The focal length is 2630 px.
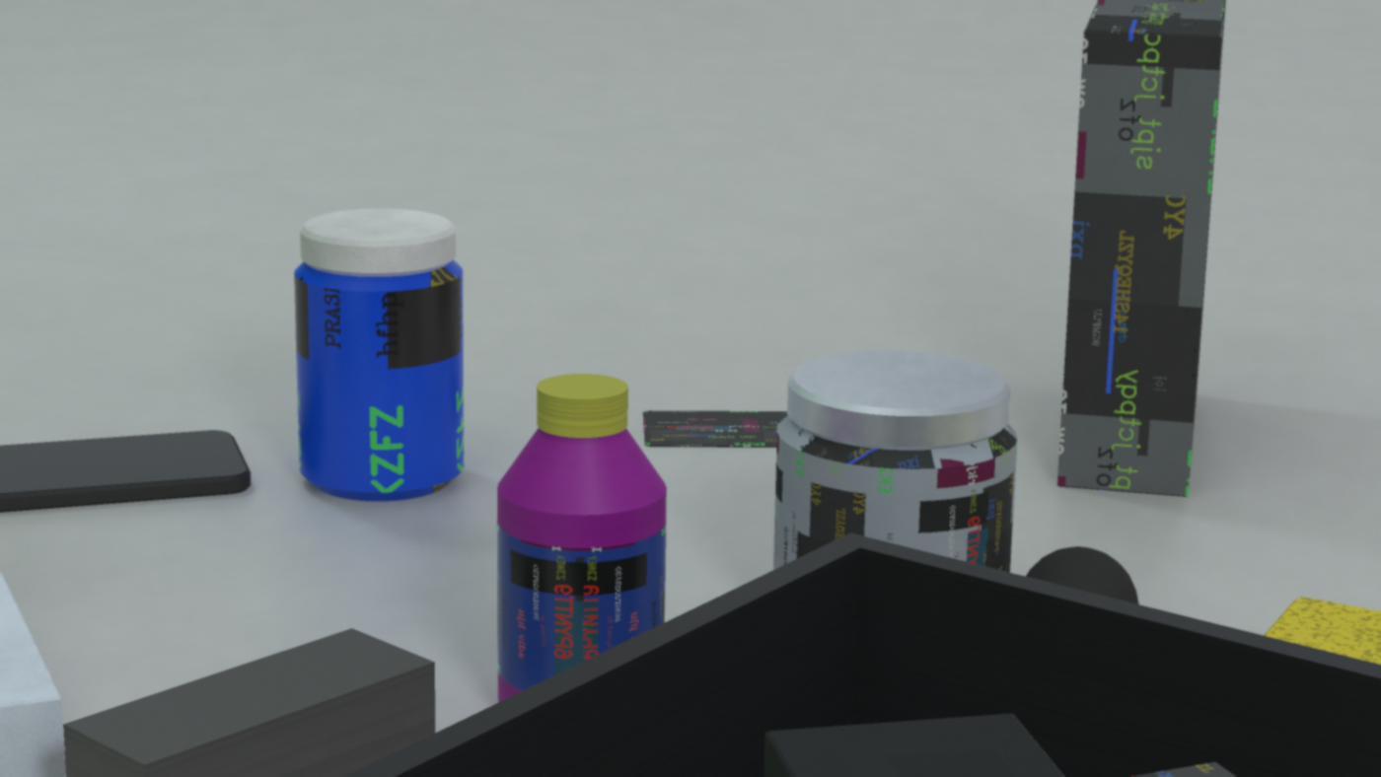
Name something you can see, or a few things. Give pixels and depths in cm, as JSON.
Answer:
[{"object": "jar", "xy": [379, 354], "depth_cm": 107.5}, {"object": "card", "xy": [711, 428], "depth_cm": 120.4}]

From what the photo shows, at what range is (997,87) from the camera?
2.11 meters

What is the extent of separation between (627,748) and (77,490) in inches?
16.36

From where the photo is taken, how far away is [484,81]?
82.42 inches

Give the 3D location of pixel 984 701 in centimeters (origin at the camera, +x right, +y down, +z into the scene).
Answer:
(9.1, 9.7, 81.8)

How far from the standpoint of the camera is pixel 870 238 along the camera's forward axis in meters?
1.58

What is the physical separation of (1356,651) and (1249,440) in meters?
0.34

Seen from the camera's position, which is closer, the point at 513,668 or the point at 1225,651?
the point at 1225,651

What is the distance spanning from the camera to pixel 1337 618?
902 mm

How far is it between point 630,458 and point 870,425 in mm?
94

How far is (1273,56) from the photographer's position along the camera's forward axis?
7.485 ft

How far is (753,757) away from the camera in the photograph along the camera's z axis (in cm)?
80.3

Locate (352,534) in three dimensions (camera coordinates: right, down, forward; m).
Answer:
(-0.136, 0.059, 1.059)

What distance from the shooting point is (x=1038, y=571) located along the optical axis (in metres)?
0.93

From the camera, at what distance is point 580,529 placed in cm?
84.7

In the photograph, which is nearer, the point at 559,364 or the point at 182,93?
the point at 559,364

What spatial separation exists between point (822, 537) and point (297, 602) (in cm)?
20.5

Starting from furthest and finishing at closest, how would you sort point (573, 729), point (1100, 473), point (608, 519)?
point (1100, 473), point (608, 519), point (573, 729)
